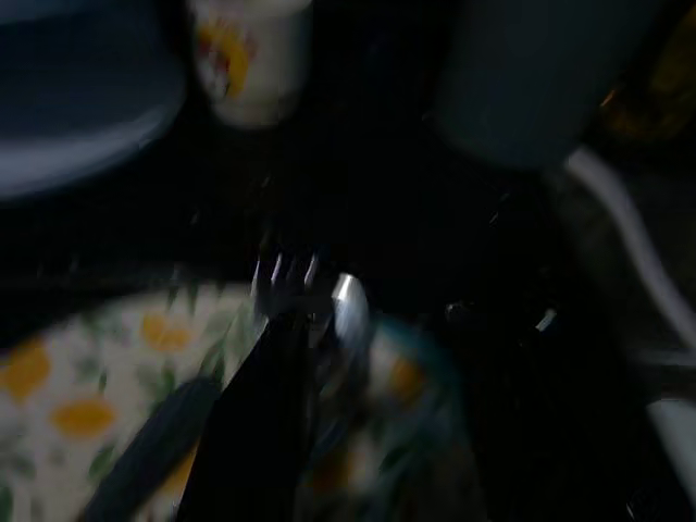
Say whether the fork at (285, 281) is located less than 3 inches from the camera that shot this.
No
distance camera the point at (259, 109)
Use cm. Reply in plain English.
Along the camera's viewing axis, the point at (259, 109) is 30.1 centimetres out.
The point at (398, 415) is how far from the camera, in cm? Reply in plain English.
Relative to the camera, the point at (398, 415) sits at a depth of 15.6 centimetres.
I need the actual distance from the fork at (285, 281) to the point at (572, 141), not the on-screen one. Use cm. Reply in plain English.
Between the fork at (285, 281) and the point at (572, 141), the distance is 25.0 centimetres.
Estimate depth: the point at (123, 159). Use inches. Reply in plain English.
The distance from the camera to the point at (123, 159) is 10.2 inches.
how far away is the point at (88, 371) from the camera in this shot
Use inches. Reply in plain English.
In this image, the depth of the point at (88, 371) is roughly 6.4 inches.
